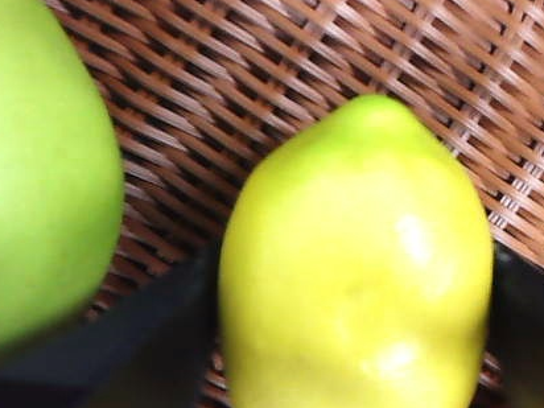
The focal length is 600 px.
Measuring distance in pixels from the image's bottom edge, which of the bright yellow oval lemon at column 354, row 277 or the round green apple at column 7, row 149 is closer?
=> the bright yellow oval lemon
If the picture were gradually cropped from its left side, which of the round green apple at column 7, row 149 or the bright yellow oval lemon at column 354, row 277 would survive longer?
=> the bright yellow oval lemon
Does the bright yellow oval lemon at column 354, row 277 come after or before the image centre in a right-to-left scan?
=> before
